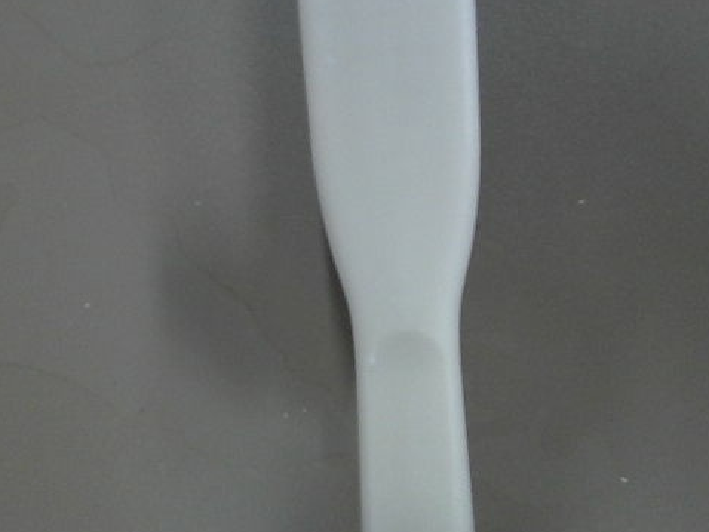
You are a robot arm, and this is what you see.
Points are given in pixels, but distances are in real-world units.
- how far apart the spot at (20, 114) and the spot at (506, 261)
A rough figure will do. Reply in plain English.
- My estimate is 6 inches.
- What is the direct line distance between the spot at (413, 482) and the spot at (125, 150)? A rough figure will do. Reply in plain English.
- Roughly 5 inches.
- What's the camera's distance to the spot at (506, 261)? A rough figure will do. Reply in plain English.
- It's roughly 8 inches from the lens.
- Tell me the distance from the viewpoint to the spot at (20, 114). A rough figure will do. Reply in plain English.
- Approximately 8 inches.
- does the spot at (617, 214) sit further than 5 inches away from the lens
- yes
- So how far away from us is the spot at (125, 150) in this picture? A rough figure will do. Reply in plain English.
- Roughly 8 inches from the viewpoint.
